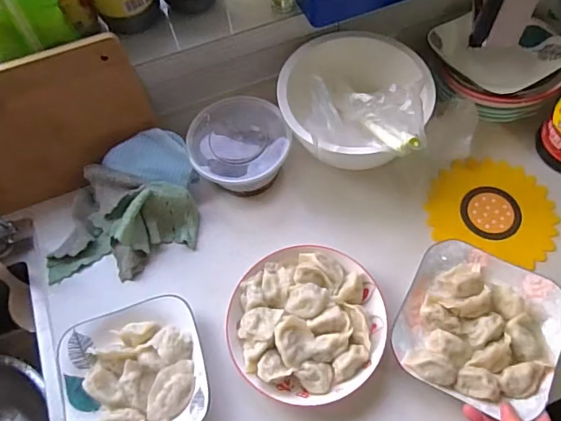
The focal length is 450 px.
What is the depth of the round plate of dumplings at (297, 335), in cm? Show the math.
Opposite edges: (225, 325), (388, 325)
True size ≈ 20.8 cm
Apparent size = 388 − 225 = 163 px
Depth = focal length × true size ÷ apparent size = 450 × 20.8 ÷ 163 = 57.4 cm
